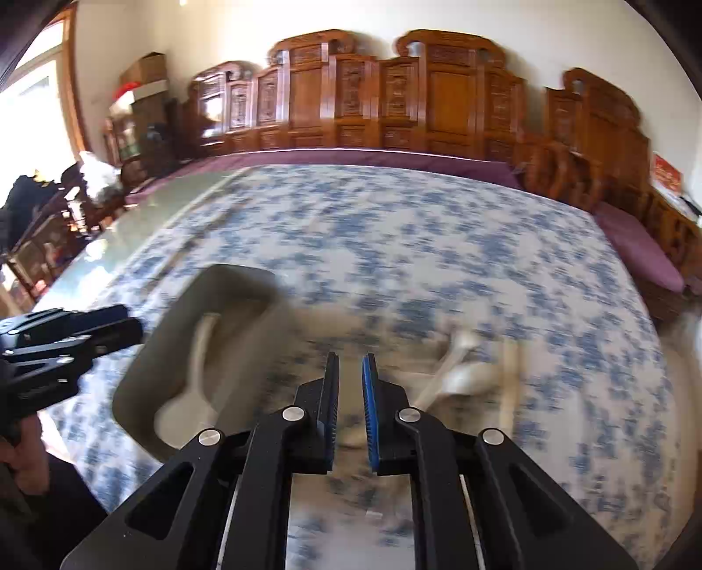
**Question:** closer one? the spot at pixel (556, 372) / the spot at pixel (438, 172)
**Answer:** The spot at pixel (556, 372)

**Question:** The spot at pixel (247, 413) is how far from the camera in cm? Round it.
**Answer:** 21 centimeters

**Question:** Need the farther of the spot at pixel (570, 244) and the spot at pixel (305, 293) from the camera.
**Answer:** The spot at pixel (570, 244)

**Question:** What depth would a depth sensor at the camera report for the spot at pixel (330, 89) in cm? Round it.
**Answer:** 105 centimeters

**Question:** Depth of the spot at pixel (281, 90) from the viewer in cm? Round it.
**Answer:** 111 centimeters

